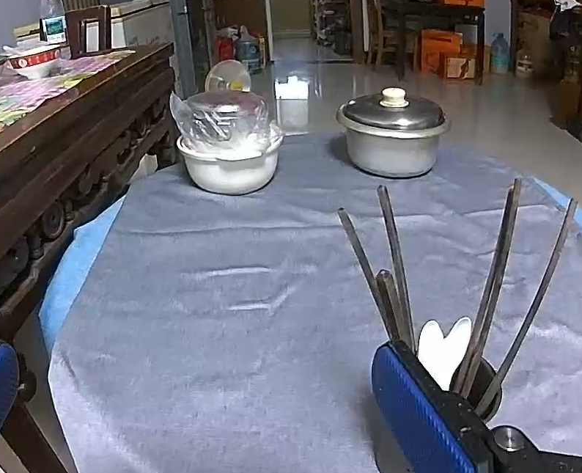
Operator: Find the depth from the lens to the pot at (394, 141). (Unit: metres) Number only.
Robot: 0.76
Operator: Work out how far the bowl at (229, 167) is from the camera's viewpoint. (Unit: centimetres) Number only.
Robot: 71
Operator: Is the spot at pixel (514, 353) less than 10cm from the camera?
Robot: No
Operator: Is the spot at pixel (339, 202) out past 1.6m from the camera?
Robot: No
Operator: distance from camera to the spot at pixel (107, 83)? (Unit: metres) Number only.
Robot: 0.71
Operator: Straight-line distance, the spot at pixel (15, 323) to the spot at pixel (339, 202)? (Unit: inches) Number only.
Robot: 20
